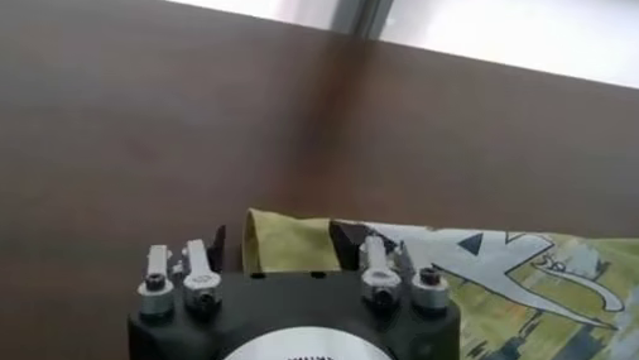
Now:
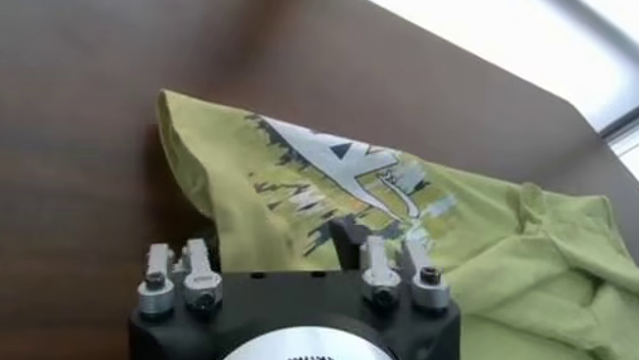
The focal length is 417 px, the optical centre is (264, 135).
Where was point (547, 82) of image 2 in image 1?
out of view
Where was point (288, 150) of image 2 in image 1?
hidden
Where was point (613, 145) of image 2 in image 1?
out of view
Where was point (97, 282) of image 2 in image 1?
out of view
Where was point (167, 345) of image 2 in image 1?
on the gripper
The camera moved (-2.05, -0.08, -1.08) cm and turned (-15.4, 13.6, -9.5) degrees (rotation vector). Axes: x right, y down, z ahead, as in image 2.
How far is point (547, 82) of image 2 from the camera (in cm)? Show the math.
Match in image 1: out of view, so can't triangulate
Depth by eye ≈ 83.7 cm
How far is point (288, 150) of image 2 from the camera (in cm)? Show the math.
Match in image 1: hidden, so can't triangulate
Depth by eye ≈ 29.3 cm
